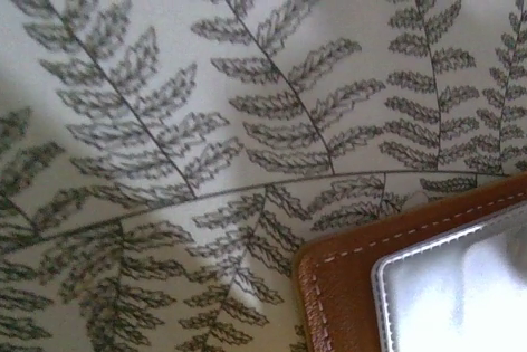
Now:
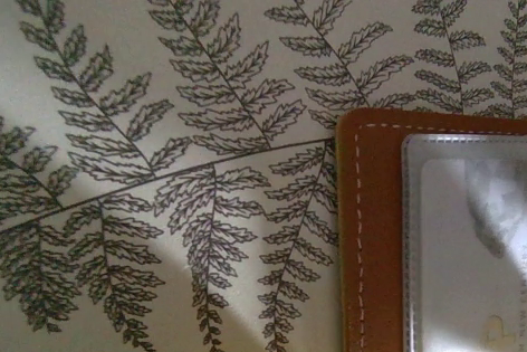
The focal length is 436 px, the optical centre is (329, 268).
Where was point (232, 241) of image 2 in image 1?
[144, 307]
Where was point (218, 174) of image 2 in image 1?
[126, 232]
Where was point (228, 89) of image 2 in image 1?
[139, 127]
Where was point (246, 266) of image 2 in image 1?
[162, 333]
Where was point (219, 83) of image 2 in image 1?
[127, 119]
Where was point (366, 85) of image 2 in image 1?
[323, 117]
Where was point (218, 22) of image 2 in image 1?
[126, 41]
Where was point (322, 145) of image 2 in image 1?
[262, 194]
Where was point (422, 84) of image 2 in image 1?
[393, 114]
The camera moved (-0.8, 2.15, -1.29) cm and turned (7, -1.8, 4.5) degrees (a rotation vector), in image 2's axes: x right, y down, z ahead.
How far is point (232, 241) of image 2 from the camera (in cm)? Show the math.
In image 1: (144, 307)
Lens distortion: small
With the camera's turn undone = (144, 307) rotated by (-7, 1.8, -4.5) degrees = (162, 375)
Shift in y = 375 - 241 = 134 px
Pixels from centre = 375 - 268 = 107 px
Depth = (focal length × move down - pixels from centre × move ahead) / shift = (436 × 2.15 - 107 × (-1.29)) / 134 = (937.4 - (-138.03)) / 134 = 1075.43 / 134 = 8.0 cm
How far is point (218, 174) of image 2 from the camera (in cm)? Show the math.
In image 1: (126, 232)
Lens distortion: small
With the camera's turn undone = (126, 232) rotated by (-7, 1.8, -4.5) degrees = (142, 301)
Shift in y = 301 - 174 = 127 px
Pixels from centre = 301 - 268 = 33 px
Depth = (focal length × move down - pixels from centre × move ahead) / shift = (436 × 2.15 - 33 × (-1.29)) / 127 = (937.4 - (-42.57)) / 127 = 979.97 / 127 = 7.7 cm
